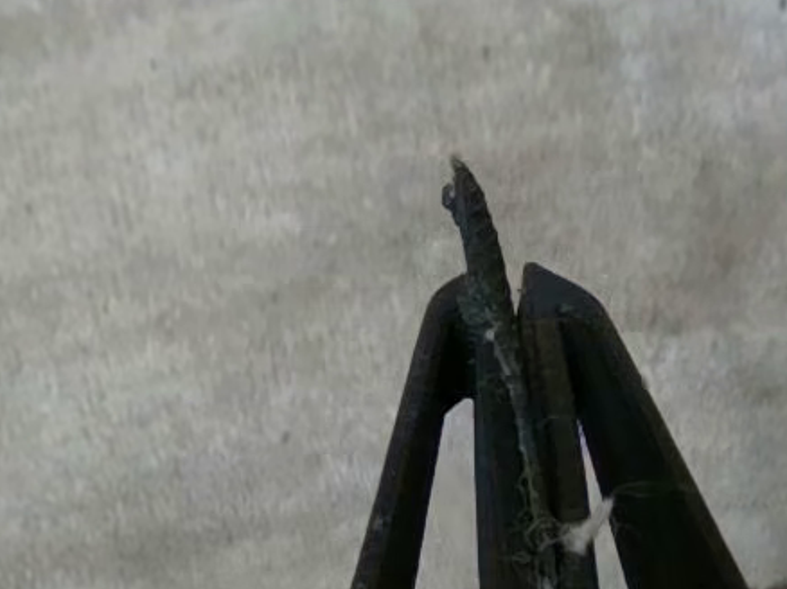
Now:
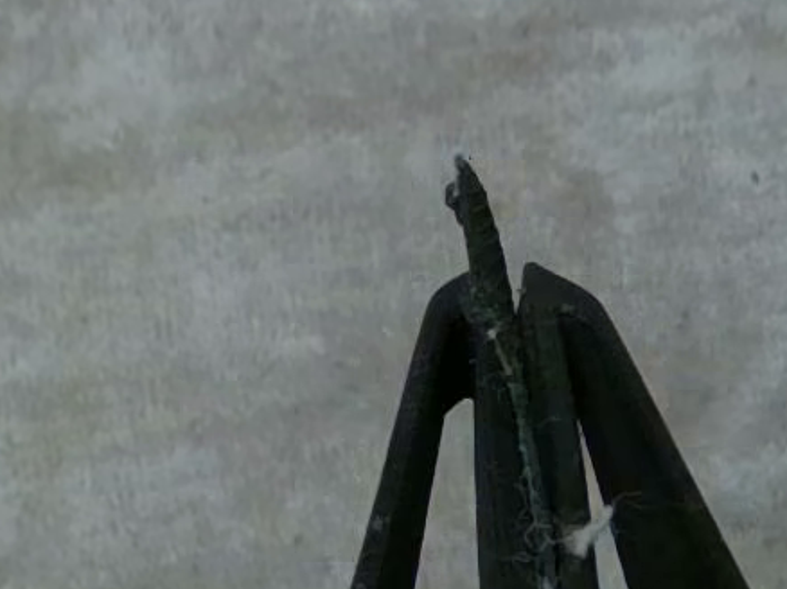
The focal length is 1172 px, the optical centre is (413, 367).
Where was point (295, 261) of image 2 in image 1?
[260, 129]
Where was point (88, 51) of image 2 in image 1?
out of view
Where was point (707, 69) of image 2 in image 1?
out of view
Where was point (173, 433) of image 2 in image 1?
[140, 330]
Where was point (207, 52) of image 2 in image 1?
out of view
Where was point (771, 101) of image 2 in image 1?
out of view
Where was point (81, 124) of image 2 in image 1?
out of view
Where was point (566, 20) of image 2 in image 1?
out of view
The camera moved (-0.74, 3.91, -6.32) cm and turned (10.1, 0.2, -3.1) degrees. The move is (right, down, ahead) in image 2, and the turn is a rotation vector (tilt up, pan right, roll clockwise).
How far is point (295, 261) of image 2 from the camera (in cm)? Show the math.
Same point in image 1: (260, 129)
Lens distortion: small
Without the rotation = (260, 129) rotated by (-10.1, -0.2, 3.1) degrees = (266, 331)
Shift in y = 331 - 261 = 70 px
Pixels from centre = 331 - 367 = -36 px
Depth = (focal length × move down - pixels from centre × move ahead) / shift = (1172 × 3.91 - (-36) × (-6.32)) / 70 = (4582.52 - 227.52) / 70 = 4355 / 70 = 62.2 cm
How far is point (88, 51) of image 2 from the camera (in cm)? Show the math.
Same point in image 1: out of view, so can't triangulate
Depth by eye ≈ 62.6 cm
